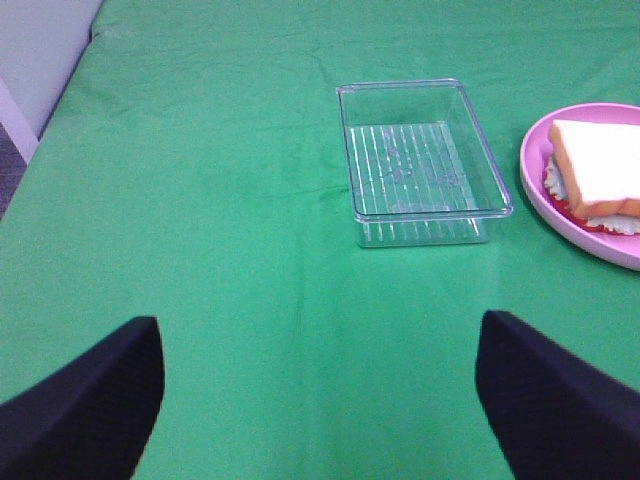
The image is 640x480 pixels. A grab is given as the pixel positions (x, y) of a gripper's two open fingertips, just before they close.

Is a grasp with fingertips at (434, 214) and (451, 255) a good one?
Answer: Yes

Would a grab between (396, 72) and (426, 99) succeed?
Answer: No

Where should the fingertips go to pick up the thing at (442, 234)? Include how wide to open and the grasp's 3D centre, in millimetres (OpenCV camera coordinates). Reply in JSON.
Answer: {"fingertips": [[448, 169], [503, 162]], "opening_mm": 56, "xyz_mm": [155, -51, 486]}

